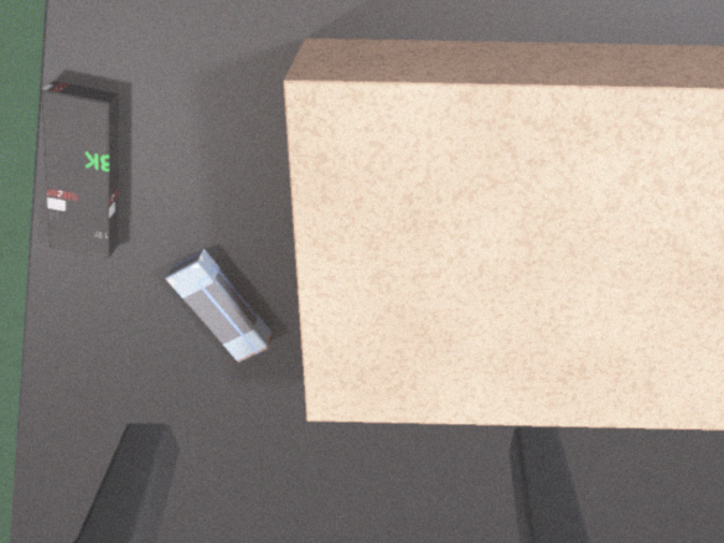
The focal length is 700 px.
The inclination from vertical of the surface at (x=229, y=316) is 89 degrees.
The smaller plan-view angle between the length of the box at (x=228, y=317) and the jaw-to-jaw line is 60 degrees.
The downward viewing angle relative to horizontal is 57 degrees.
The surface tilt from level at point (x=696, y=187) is 0 degrees.
